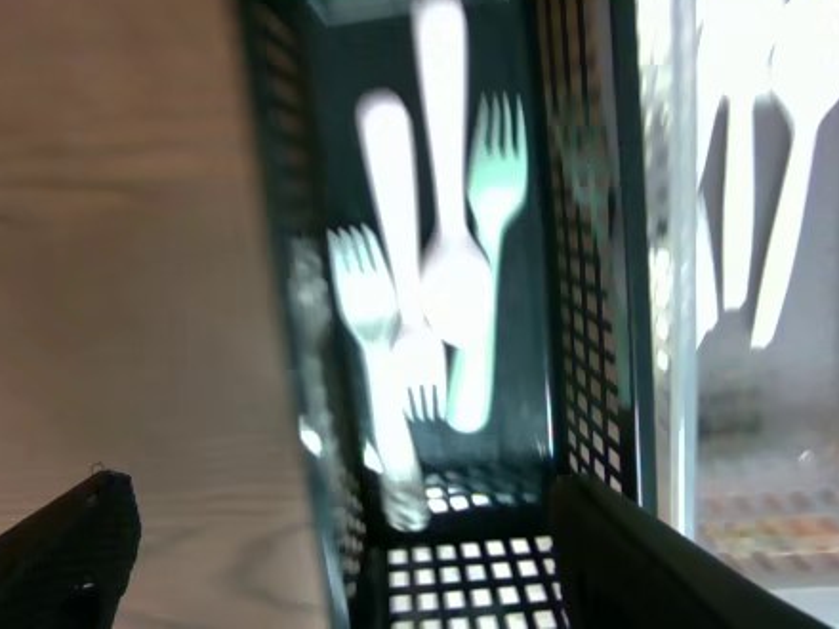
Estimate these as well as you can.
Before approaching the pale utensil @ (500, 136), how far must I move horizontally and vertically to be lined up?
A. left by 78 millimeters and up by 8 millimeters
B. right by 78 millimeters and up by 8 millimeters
B
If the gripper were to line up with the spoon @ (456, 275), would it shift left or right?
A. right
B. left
A
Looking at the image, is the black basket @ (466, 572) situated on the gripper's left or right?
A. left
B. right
B
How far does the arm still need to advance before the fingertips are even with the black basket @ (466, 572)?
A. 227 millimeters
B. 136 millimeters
B
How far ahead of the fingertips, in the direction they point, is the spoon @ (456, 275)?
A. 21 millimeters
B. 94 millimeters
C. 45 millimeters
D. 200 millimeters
D
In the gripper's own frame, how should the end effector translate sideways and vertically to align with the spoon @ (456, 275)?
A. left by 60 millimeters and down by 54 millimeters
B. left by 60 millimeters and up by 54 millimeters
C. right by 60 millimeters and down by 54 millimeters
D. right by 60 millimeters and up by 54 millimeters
C
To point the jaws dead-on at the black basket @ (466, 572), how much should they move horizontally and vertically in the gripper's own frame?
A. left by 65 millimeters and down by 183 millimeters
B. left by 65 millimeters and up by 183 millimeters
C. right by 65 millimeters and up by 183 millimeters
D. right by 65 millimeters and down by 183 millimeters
D
